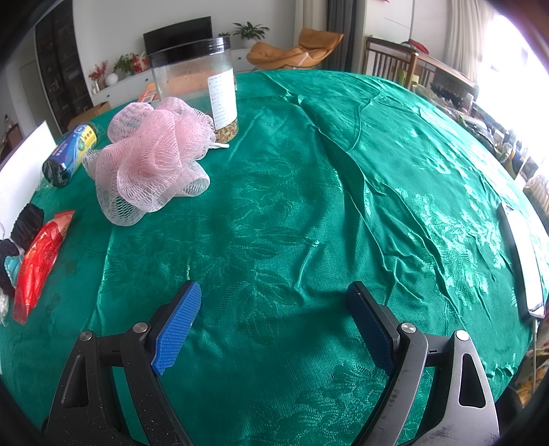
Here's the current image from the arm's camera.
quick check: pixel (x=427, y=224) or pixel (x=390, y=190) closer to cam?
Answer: Pixel (x=427, y=224).
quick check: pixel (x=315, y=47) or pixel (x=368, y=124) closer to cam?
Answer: Pixel (x=368, y=124).
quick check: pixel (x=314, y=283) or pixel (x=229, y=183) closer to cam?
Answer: Pixel (x=314, y=283).
